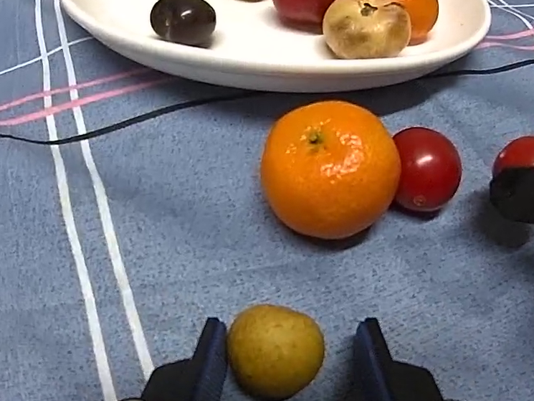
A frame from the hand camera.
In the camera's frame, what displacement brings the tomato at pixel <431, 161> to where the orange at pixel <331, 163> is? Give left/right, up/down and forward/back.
0.037 m left, 0.004 m down and 0.020 m back.

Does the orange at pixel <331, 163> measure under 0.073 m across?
Yes.

